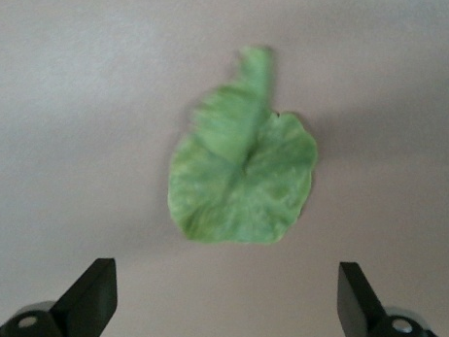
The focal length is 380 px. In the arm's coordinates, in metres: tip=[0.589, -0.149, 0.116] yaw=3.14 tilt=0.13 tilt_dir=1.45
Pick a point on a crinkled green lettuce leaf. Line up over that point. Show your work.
Crinkled green lettuce leaf: at (243, 165)
Spot straight below the gripper: (240, 187)
Gap right in the picture ≈ 0.003 m
Gap up in the picture ≈ 0.017 m
Picture right, in the arm's axes = (cos(yaw), sin(yaw)) = (cos(3.14), sin(3.14)) = (-1.000, 0.002)
Picture up, in the arm's axes = (-sin(yaw), cos(yaw)) = (-0.002, -1.000)
Move = gap right * picture right + gap up * picture up = 0.003 * (-1.000, 0.002) + 0.017 * (-0.002, -1.000) = (-0.003, -0.017) m
New position = tip + move = (0.589, -0.149) + (-0.003, -0.017) = (0.586, -0.166) m
Distance to move = sqrt((-0.003)^2 + (-0.017)^2) = 0.017 m
Lined up before moving (within 0.02 m)? 0.017 < 0.02, so yes
